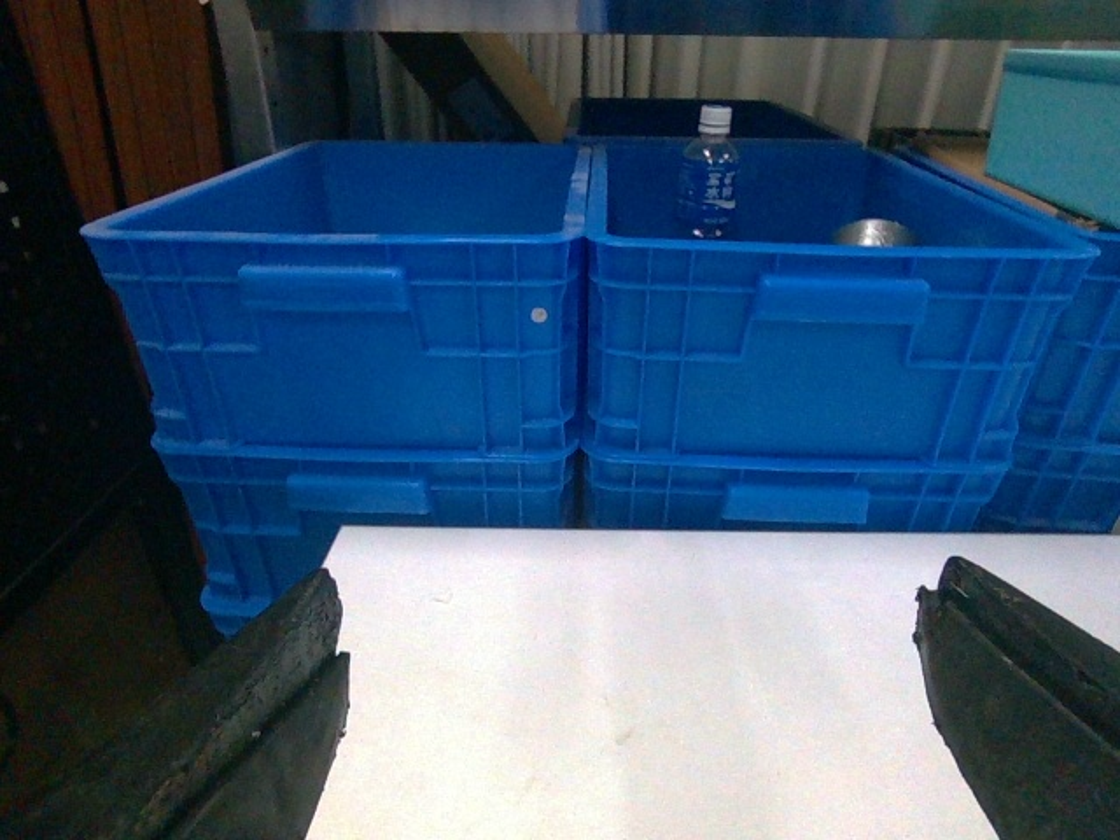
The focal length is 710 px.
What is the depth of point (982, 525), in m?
0.578
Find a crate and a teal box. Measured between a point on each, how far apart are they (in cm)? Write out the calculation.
Crate: at (333, 293), depth ≈ 42.7 cm
Teal box: at (1056, 132), depth ≈ 52.7 cm
Offset in the image plane ≈ 52.5 cm
Depth offset = 52.7 − 42.7 = 10.0 cm
Distance = √(offset in the image plane² + depth offset²) = √(52.5² + 10.0²) = 53.4 cm
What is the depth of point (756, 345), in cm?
46.0
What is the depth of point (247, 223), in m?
0.609
